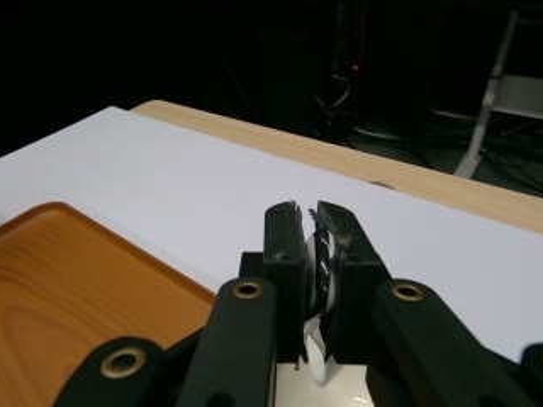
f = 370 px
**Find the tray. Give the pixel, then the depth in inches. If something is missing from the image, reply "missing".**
x=19, y=287, 14.3 inches

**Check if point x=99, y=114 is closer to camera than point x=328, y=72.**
Yes

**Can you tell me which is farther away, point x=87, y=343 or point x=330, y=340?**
point x=87, y=343

